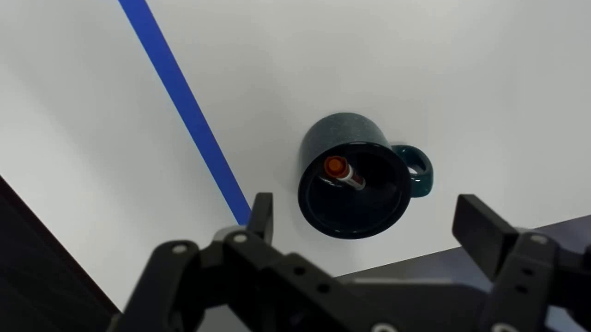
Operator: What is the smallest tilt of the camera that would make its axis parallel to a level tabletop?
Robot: Approx. 62°.
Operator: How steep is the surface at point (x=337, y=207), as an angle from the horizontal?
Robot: Approx. 84°.
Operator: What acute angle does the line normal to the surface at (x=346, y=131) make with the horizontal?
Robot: Approx. 4°.
